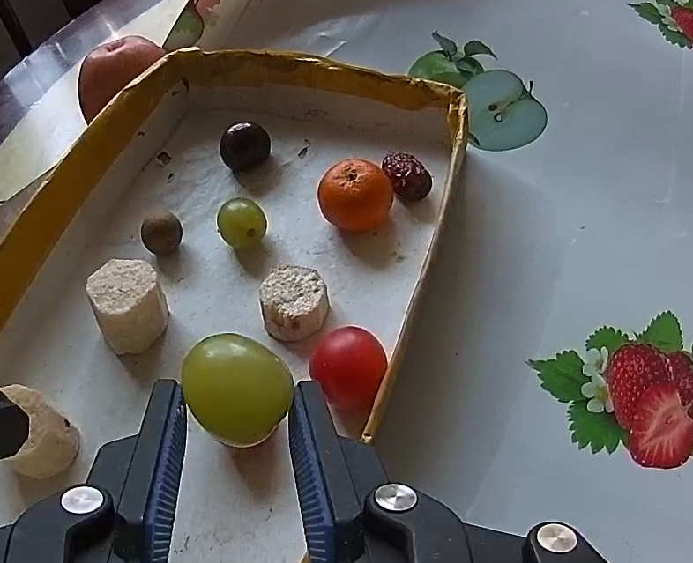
How far away from the viewer does the spot at (10,139) sit, in metres?
The camera is 0.421 metres from the spot at (10,139).
Let me know the depth of the spot at (255,16). Answer in metres.
Maybe 0.371 metres.
Depth of the spot at (573,376) from the viewer, in metres?
It's about 0.217 metres away.
How much distance separates the camera from the spot at (107,542), in metres?
It's about 0.071 metres away.
Compare the depth of the spot at (55,349) and the spot at (665,52). Which is farther?
I think the spot at (665,52).
From this vantage point, how far off is the spot at (659,174), in metres?
The camera is 0.264 metres from the spot at (659,174).
What's the straight distance from the spot at (55,349) over to the spot at (659,174), in metres?
Roughly 0.335 metres in a straight line.
